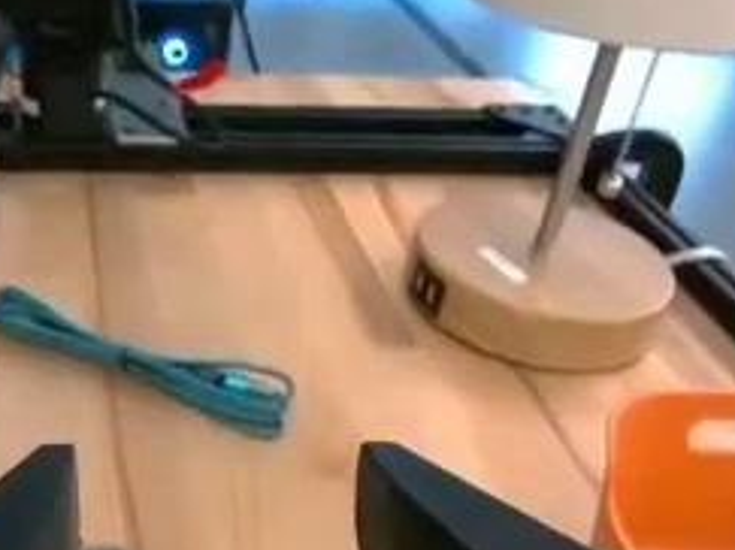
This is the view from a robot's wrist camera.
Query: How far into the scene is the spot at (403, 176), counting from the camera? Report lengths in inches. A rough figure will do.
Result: 28in
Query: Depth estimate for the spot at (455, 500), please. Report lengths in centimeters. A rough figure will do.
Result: 10cm
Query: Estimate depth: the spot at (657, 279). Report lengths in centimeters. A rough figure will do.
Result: 58cm
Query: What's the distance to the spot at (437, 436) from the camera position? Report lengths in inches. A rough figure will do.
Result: 19in
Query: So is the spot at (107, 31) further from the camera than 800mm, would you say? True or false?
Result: false
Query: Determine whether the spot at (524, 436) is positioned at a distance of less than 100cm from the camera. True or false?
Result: true
